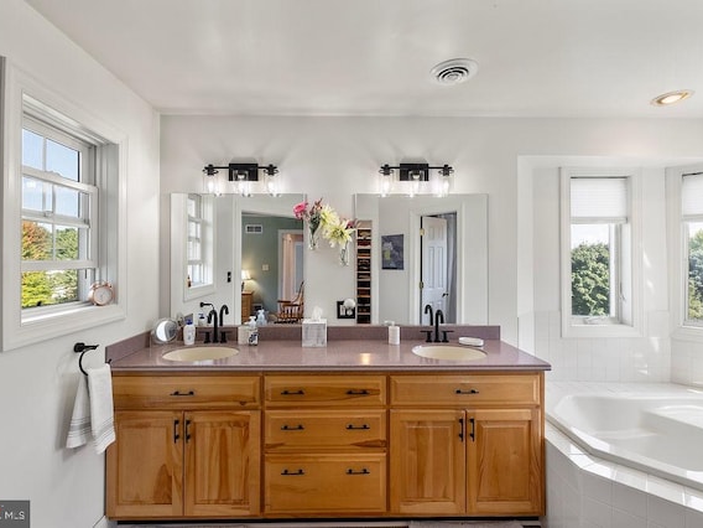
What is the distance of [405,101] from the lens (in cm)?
229

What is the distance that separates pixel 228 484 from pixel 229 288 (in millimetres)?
1150

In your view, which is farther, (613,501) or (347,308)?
(347,308)

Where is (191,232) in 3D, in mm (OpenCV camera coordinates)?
(-1092, -215, 2471)

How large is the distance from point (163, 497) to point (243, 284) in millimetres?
1239

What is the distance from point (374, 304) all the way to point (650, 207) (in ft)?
7.18

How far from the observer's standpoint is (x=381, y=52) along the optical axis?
1.77 meters

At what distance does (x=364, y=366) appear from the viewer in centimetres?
187

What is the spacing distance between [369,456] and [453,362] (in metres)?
0.64

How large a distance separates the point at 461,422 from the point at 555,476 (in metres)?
0.52

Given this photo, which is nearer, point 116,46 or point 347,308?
point 116,46

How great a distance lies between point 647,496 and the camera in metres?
1.52

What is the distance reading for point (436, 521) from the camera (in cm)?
195

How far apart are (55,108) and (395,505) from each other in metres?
2.43

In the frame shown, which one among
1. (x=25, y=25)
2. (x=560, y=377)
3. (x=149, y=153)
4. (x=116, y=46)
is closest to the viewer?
(x=25, y=25)

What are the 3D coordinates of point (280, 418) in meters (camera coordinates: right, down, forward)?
(-0.36, 0.78, 1.87)

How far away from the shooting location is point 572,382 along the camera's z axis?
8.99ft

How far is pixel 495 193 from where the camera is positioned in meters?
2.55

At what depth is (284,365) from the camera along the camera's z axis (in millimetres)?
1870

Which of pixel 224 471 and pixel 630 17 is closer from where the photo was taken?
pixel 630 17

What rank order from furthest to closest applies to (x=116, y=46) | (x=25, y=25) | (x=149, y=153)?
(x=149, y=153) > (x=116, y=46) > (x=25, y=25)

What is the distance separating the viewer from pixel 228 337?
2425mm

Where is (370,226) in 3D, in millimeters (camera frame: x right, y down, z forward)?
(129, -260, 2540)
